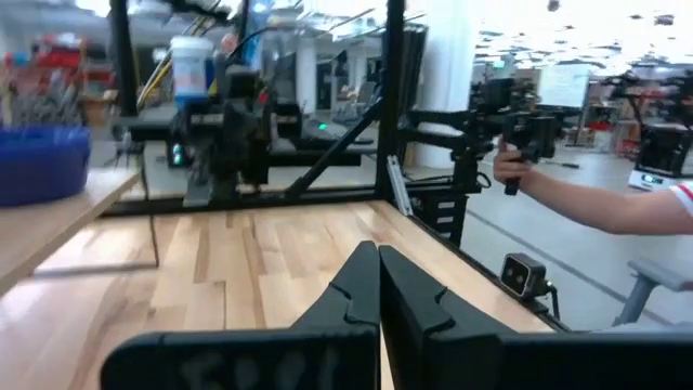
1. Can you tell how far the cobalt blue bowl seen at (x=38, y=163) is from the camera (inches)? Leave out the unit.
12.5
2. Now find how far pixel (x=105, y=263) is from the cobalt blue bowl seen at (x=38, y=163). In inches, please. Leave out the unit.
6.7
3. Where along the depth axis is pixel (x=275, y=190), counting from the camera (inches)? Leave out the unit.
28.7
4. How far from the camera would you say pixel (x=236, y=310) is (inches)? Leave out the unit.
15.0
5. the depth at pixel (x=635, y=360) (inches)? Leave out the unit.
1.5
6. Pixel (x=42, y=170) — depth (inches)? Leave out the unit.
12.6
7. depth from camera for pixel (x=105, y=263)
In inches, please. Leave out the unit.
17.4
